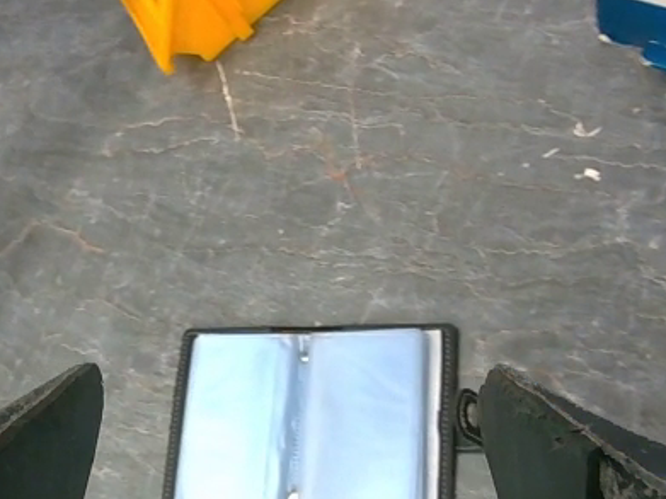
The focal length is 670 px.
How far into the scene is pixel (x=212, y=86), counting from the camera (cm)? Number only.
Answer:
45.3
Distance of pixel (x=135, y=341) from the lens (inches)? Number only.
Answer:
15.8
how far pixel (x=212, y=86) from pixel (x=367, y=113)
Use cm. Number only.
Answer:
12.0
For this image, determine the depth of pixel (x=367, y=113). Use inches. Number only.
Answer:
15.6
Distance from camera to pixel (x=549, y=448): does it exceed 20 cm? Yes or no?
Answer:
No.
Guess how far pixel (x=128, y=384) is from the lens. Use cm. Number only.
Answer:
39.2
